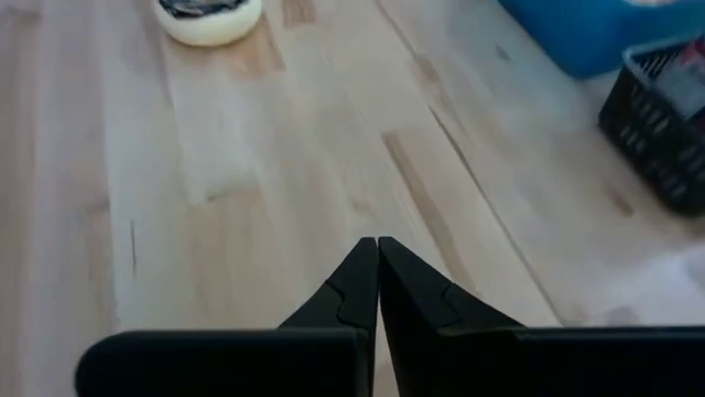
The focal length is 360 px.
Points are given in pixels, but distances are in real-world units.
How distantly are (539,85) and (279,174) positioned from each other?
0.211m

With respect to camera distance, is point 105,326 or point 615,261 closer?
point 105,326

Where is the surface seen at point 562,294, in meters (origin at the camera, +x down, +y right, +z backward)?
(0.055, 0.119, -0.199)

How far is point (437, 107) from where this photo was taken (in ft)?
0.861

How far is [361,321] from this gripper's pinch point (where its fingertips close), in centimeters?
5.0

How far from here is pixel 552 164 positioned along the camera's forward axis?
24.1 cm

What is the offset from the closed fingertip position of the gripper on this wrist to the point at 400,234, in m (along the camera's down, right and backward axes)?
(0.004, 0.019, -0.105)

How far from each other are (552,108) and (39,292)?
34.8 cm

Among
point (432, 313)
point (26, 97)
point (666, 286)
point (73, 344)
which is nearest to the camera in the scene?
point (432, 313)

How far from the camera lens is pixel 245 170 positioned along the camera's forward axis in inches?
9.11

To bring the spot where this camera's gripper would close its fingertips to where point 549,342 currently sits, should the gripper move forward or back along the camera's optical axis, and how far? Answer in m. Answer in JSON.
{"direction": "back", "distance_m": 0.075}

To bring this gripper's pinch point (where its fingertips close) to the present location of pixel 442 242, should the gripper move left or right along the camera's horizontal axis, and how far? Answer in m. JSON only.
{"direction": "right", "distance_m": 0.044}

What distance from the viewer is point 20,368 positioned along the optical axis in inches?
6.82

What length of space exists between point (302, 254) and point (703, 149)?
0.229 metres

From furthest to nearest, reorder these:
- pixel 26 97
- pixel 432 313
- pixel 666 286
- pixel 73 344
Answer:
pixel 26 97, pixel 666 286, pixel 73 344, pixel 432 313

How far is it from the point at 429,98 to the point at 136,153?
20.7 cm

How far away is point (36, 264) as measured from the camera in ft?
0.647

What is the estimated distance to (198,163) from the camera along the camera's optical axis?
23.2 cm

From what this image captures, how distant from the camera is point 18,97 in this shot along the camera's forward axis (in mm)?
253

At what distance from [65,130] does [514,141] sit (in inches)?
12.17

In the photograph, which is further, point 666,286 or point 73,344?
point 666,286

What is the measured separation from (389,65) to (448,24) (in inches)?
2.99

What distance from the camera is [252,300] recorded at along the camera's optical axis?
193mm

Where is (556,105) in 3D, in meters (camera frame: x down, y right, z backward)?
(-0.068, 0.155, -0.267)

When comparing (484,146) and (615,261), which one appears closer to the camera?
(615,261)

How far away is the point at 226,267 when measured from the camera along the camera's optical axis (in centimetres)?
20.1

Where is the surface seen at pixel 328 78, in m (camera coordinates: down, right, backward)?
(-0.089, -0.017, -0.273)
